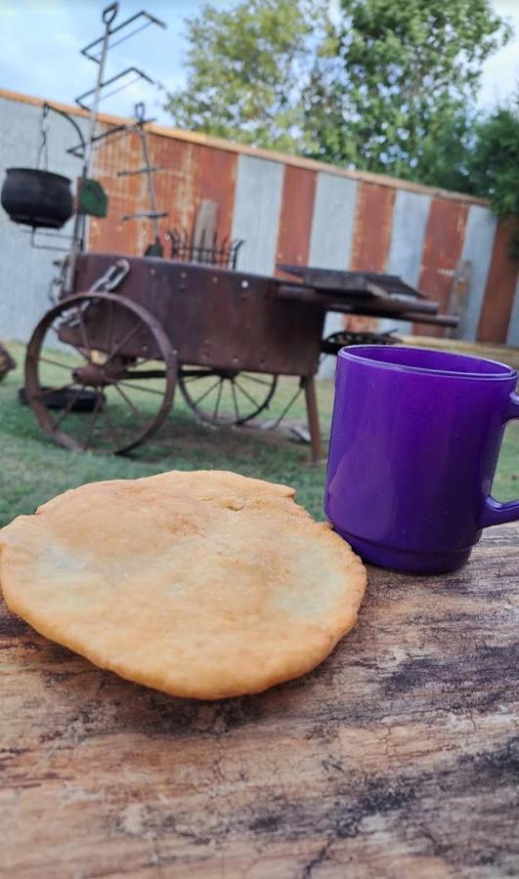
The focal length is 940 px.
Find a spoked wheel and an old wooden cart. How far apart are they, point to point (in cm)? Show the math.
Spoked wheel: at (100, 373), depth ~ 396.5 cm
Old wooden cart: at (183, 344), depth ~ 384.9 cm
Gap across the image ~ 37.5 cm
Depth gap = 396.5 - 384.9 = 11.6 cm
Straight-line distance = sqrt(gap across the image**2 + depth gap**2) = sqrt(37.5**2 + 11.6**2) = 39.3 cm
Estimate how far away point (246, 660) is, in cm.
169.0
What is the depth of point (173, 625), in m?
1.715
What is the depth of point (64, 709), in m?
1.686
